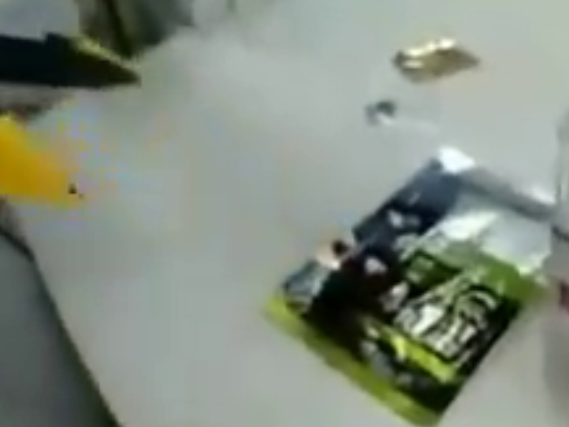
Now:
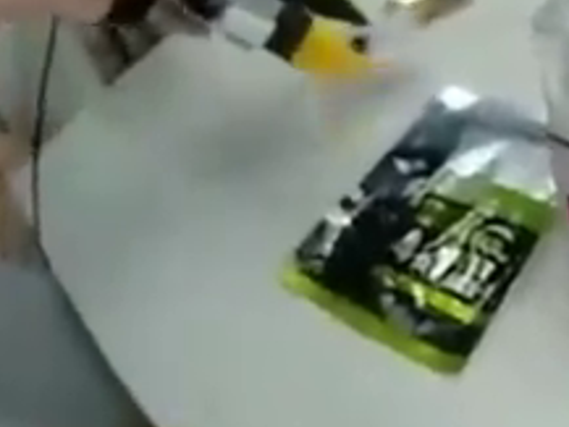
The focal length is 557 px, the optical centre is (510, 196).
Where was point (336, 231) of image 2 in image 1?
[325, 272]
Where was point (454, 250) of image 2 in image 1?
[439, 309]
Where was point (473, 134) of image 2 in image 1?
[468, 200]
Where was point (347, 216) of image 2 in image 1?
[337, 259]
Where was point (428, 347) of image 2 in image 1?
[405, 398]
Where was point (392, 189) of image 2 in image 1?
[383, 241]
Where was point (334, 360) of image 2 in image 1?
[313, 397]
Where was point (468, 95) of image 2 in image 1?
[465, 159]
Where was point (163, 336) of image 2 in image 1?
[143, 345]
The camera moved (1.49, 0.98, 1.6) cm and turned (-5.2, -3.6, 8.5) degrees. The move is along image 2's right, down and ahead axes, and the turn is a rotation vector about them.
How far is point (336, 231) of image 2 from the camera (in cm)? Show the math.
In image 1: (325, 272)
Lens distortion: too large to triangulate
Estimated depth ≈ 27.8 cm
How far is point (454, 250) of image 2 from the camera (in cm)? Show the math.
In image 1: (439, 309)
Lens distortion: small
With the camera's turn undone = (439, 309) rotated by (5.2, 3.6, -8.5) degrees = (488, 263)
Disparity in x = 488 - 454 = 34 px
Pixels from centre = 488 - 510 = -22 px
Depth = (focal length * move right - pixels from centre * move ahead) / disparity = (557 * 1.49 - (-22) * 1.6) / 34 = (829.93 - (-35.2)) / 34 = 865.13 / 34 = 25.4 cm
